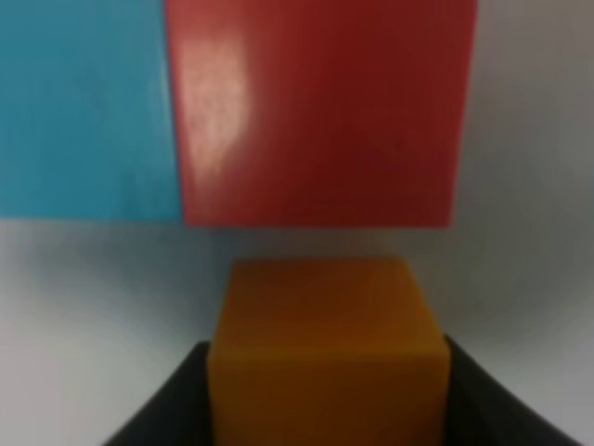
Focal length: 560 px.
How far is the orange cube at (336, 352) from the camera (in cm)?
9.4
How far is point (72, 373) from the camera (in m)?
0.145
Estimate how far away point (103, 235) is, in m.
0.131
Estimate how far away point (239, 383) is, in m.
0.095
